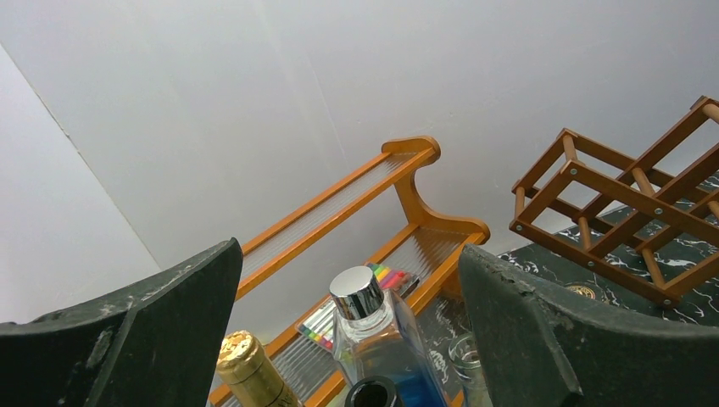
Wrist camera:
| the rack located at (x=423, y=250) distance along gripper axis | 22.1cm |
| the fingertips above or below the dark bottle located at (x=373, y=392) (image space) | above |
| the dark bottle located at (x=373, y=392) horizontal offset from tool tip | right: 1.3cm |
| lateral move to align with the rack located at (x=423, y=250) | right: 10.9cm |
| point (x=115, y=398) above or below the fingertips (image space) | below |
